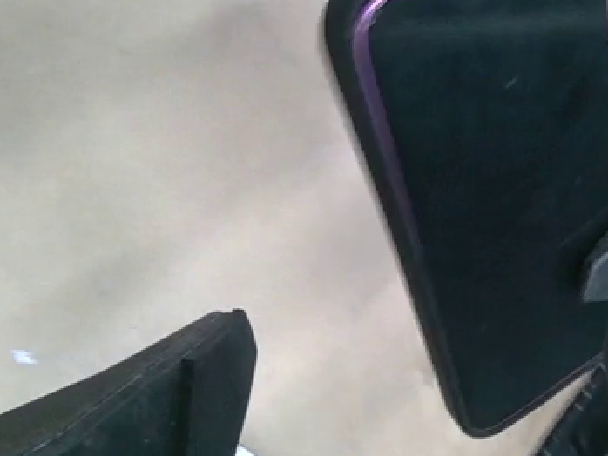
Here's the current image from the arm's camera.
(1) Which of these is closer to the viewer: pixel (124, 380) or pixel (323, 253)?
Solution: pixel (124, 380)
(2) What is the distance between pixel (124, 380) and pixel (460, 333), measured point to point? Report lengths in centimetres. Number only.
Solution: 11.5
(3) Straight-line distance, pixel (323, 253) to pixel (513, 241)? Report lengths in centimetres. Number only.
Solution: 18.6
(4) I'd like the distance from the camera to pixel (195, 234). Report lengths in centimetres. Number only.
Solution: 33.2
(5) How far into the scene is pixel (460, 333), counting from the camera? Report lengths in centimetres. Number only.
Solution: 20.3
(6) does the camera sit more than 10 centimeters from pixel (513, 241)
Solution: yes
